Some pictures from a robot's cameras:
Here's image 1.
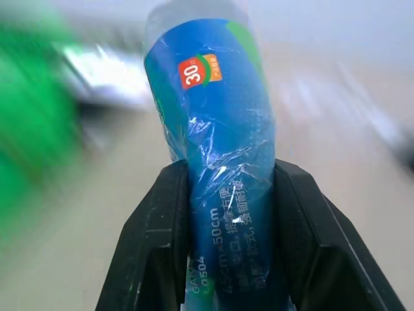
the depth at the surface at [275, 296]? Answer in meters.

approx. 0.070 m

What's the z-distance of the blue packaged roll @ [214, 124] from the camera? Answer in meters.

approx. 0.080 m

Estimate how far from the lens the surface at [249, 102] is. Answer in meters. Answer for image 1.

approx. 0.085 m

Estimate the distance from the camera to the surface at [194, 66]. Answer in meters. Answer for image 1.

approx. 0.085 m

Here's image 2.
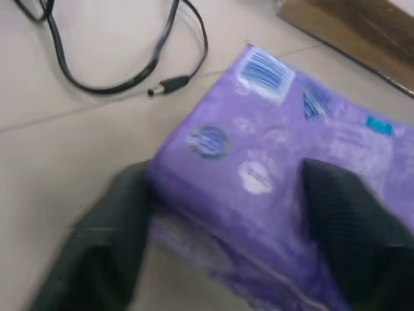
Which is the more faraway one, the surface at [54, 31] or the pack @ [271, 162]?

the surface at [54, 31]

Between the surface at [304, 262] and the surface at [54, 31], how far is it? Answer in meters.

approx. 0.189 m

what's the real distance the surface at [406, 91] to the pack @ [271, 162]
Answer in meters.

approx. 0.267 m

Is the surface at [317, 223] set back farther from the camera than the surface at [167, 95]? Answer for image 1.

no

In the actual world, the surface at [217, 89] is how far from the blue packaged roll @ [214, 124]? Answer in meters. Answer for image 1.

approx. 0.012 m

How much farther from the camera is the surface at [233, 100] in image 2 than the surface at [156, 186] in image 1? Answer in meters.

0.032 m

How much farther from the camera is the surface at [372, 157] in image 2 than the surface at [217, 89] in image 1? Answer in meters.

0.029 m

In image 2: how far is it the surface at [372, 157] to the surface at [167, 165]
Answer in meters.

approx. 0.091 m

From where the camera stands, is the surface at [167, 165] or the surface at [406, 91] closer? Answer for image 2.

the surface at [167, 165]

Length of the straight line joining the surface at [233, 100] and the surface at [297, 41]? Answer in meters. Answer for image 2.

approx. 0.206 m

